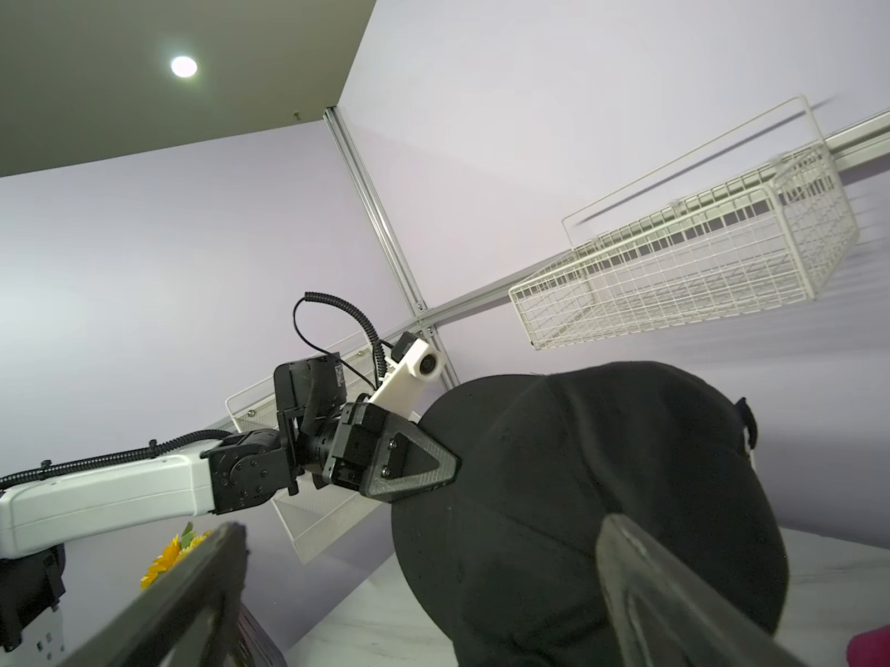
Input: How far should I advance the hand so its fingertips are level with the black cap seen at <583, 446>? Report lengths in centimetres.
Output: ~6.6 cm
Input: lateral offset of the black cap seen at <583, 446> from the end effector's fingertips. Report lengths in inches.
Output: 2.9 in right
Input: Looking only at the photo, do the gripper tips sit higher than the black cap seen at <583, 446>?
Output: no
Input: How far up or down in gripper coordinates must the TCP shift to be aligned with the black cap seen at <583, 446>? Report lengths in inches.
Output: 1.3 in down
